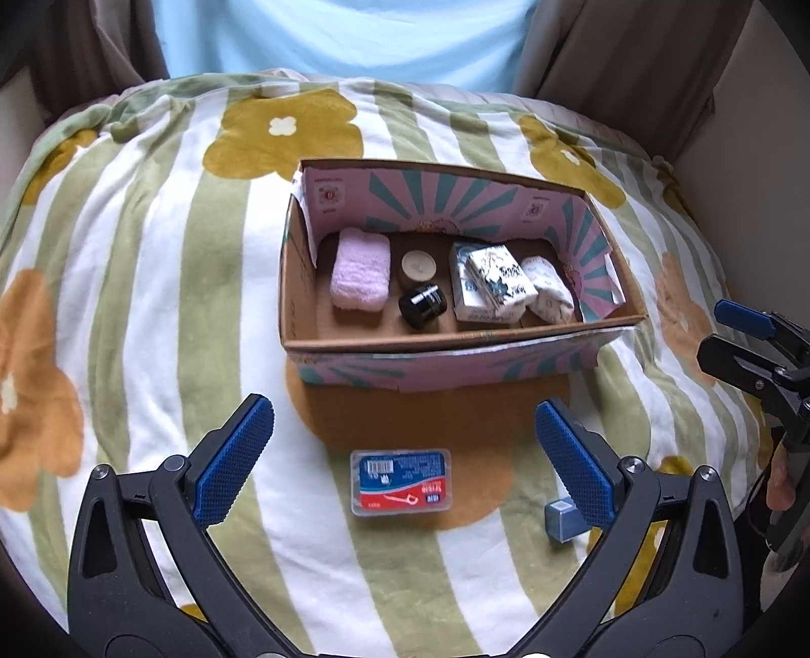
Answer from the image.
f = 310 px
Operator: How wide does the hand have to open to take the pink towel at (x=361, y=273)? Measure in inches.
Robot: Around 2.0 inches across.
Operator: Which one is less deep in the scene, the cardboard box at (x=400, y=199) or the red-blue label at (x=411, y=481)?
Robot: Pretty sure it's the red-blue label.
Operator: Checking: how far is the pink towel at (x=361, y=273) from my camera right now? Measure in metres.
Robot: The depth is 0.279 metres.
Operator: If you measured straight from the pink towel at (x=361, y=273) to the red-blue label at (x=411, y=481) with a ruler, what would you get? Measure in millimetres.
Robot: Around 182 millimetres.
